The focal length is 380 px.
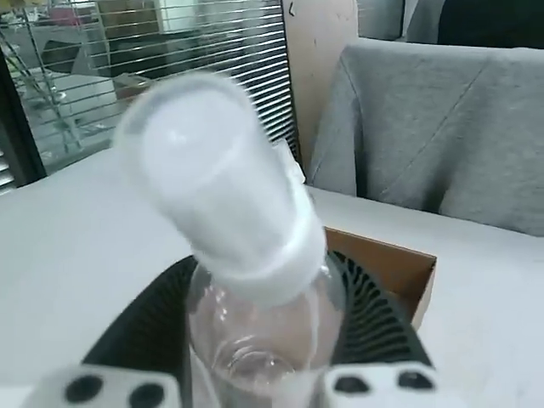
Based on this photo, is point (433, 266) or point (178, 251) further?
point (178, 251)

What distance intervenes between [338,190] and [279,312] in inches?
17.14

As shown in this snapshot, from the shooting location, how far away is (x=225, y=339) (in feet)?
0.356

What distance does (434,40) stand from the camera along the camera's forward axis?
28.41 inches

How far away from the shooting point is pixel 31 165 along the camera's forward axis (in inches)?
23.62

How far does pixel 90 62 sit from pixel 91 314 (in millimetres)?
535

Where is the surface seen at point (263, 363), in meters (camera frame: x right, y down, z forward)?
(-0.005, 0.046, 0.111)

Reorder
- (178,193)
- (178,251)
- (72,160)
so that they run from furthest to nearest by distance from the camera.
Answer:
1. (72,160)
2. (178,251)
3. (178,193)

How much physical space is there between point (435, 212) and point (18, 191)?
62.0cm

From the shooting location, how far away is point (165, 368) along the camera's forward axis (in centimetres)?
7.9

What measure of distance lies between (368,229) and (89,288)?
30.7cm

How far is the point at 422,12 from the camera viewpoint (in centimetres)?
71.5

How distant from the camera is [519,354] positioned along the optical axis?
29.2cm

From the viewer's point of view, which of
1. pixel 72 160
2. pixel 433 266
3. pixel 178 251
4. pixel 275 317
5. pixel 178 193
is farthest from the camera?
pixel 72 160

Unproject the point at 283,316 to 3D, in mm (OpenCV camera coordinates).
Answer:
(1, 31, 107)

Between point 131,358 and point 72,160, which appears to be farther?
point 72,160

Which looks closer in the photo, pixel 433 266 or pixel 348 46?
pixel 433 266

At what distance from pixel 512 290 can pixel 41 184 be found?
0.668 m

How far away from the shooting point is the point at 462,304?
337 mm

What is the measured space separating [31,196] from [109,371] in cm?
62.3

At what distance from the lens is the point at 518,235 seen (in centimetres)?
41.7

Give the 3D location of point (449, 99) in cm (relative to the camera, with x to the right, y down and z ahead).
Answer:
(17.4, -10.8, 39.7)

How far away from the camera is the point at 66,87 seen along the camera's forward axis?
2.232ft
